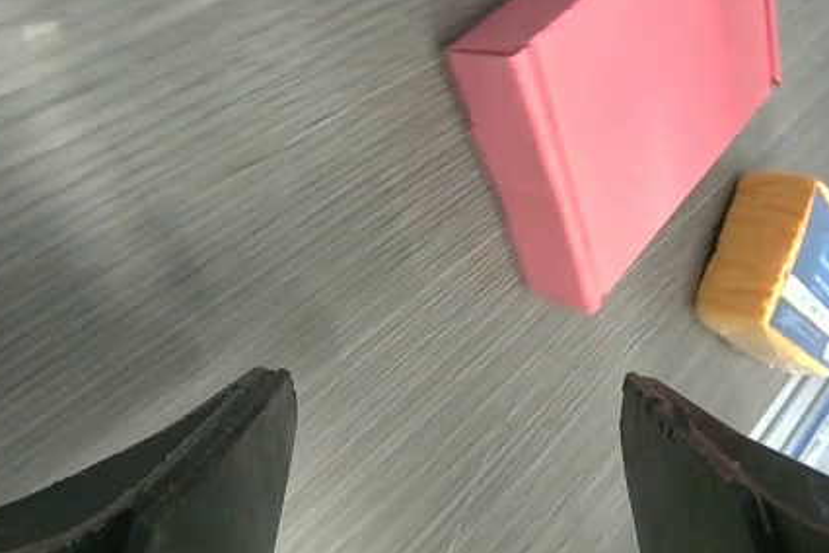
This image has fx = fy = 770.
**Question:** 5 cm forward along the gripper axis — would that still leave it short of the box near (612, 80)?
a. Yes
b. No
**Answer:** a.

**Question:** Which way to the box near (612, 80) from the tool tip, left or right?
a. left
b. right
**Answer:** b.

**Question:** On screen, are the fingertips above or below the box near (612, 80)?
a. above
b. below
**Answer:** b.

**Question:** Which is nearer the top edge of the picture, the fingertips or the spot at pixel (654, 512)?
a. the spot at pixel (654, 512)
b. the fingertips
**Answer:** b.

